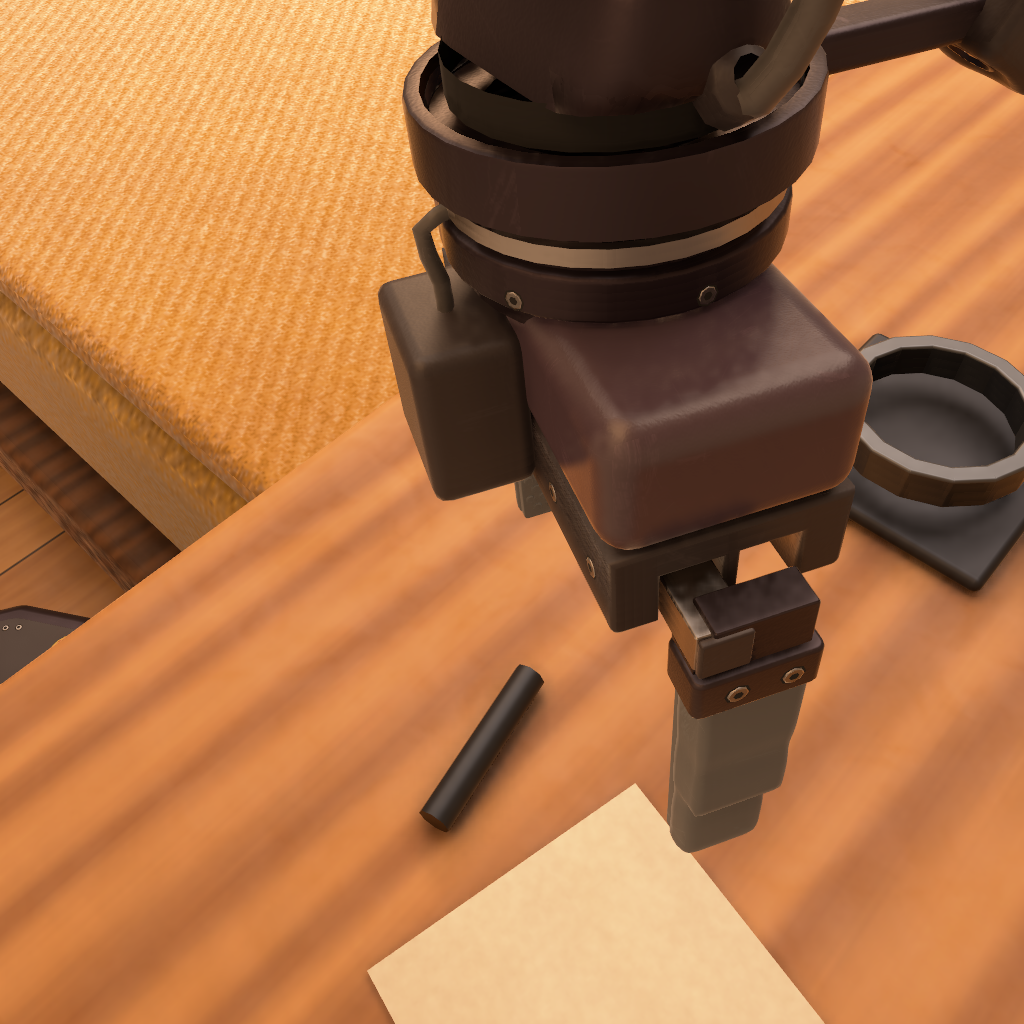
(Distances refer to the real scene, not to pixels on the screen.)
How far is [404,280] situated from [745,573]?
358 millimetres

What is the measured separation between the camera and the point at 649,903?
0.401 m

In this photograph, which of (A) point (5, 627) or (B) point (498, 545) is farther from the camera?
(A) point (5, 627)

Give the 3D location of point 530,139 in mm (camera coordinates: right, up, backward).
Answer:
(3, 56, -141)

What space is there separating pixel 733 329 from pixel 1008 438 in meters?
0.462

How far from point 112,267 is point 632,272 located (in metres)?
0.991

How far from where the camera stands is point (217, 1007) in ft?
1.260

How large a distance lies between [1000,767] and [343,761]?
30.4 cm

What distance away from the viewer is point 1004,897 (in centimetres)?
40.0

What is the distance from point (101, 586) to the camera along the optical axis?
1460mm

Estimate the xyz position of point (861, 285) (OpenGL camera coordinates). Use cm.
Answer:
(23.8, 15.4, -64.5)

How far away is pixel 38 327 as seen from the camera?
103.8 centimetres

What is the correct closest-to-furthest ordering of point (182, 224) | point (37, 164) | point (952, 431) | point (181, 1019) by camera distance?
point (181, 1019) < point (952, 431) < point (182, 224) < point (37, 164)

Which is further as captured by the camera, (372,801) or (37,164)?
(37,164)

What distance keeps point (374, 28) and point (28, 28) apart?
50.1 centimetres

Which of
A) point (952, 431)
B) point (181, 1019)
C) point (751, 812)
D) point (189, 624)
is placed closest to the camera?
point (751, 812)

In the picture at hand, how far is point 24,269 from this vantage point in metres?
1.012

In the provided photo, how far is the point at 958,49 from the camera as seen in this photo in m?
0.189

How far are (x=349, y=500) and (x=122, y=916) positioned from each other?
0.238m

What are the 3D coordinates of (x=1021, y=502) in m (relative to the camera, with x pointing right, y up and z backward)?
(0.277, 0.005, -0.515)

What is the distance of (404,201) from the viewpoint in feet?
3.490

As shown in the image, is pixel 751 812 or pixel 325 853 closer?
pixel 751 812

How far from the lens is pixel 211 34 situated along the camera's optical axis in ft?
4.341
